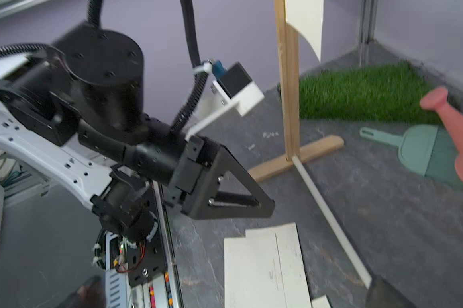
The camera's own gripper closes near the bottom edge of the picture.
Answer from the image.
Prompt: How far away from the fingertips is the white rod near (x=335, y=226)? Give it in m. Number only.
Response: 0.401

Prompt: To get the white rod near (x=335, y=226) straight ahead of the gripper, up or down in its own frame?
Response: down

